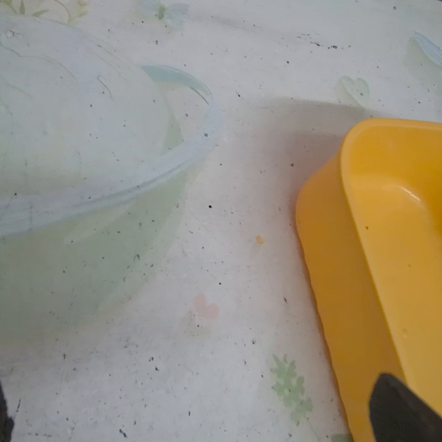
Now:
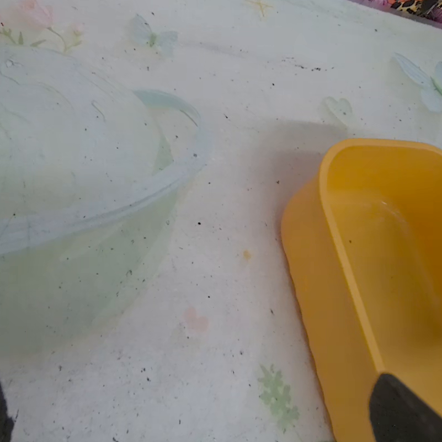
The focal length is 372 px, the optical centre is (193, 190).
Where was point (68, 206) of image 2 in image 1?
[72, 186]
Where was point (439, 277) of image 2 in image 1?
out of view
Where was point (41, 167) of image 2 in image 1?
[44, 144]
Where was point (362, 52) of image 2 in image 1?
[380, 30]
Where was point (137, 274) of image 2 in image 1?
[145, 259]
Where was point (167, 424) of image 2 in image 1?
[176, 416]
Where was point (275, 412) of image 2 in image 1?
[288, 404]
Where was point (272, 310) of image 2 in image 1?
[285, 298]
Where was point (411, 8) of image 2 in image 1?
out of view
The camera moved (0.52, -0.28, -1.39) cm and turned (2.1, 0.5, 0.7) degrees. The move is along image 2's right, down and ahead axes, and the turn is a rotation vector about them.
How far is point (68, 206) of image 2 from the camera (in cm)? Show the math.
Match in image 1: (72, 186)
Lens distortion: small
Without the rotation = (72, 186) rotated by (-2.1, -0.5, -0.7) degrees = (68, 201)
Disparity in y = 201 - 206 = -5 px, too small to triangulate
Depth by eye ≈ 23.4 cm
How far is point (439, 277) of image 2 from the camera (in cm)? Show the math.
Match in image 1: out of view, so can't triangulate
Depth by eye ≈ 32.3 cm
